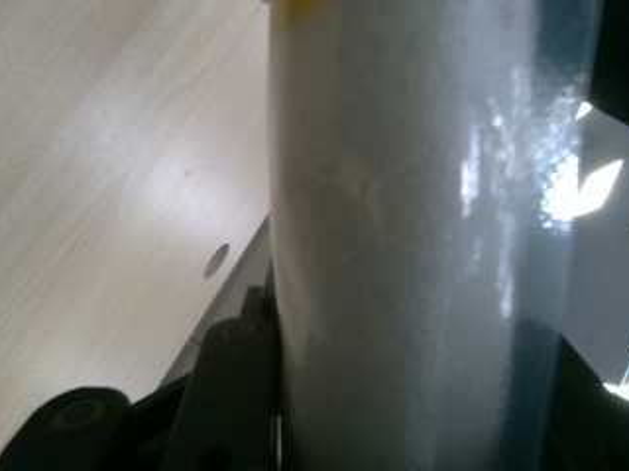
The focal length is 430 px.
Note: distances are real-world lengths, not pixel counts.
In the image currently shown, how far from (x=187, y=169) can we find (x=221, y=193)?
92mm

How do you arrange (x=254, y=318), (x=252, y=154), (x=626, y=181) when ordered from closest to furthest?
(x=254, y=318) < (x=252, y=154) < (x=626, y=181)

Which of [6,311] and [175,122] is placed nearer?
[6,311]

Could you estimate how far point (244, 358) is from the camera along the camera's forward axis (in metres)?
0.071

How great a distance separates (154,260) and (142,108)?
16.7cm

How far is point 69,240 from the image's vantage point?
261mm

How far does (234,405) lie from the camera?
6.1cm

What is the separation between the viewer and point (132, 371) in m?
0.490

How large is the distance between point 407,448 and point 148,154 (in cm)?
27.3

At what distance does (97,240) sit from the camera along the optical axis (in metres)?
0.289

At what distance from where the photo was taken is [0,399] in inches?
11.17

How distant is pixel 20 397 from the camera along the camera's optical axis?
0.998 ft

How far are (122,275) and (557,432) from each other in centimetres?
34.5

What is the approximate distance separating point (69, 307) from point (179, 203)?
4.70 inches

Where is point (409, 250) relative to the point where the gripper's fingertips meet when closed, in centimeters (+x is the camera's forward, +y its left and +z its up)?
(-5.4, -0.3, 0.5)

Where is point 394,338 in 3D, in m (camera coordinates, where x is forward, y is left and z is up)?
(0.060, -0.011, -0.015)

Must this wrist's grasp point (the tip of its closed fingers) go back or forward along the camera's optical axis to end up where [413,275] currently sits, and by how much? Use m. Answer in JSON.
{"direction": "back", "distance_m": 0.054}

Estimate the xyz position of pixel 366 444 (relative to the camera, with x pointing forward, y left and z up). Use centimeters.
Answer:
(6.3, -0.8, -3.1)

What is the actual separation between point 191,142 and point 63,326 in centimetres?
16.5

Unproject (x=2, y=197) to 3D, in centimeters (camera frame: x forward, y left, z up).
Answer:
(19.8, 14.5, 1.8)

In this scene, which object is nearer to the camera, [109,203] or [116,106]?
[116,106]

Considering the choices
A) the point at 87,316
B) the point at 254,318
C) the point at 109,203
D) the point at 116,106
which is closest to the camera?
the point at 254,318

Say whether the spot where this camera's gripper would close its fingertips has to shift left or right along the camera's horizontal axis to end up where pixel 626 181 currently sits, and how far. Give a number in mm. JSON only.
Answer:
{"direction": "right", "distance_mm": 1459}

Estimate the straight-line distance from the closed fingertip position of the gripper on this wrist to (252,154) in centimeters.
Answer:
37.1

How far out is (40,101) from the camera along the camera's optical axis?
0.189 m

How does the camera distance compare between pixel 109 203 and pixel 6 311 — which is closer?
pixel 6 311

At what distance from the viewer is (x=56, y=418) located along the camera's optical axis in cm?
6.1
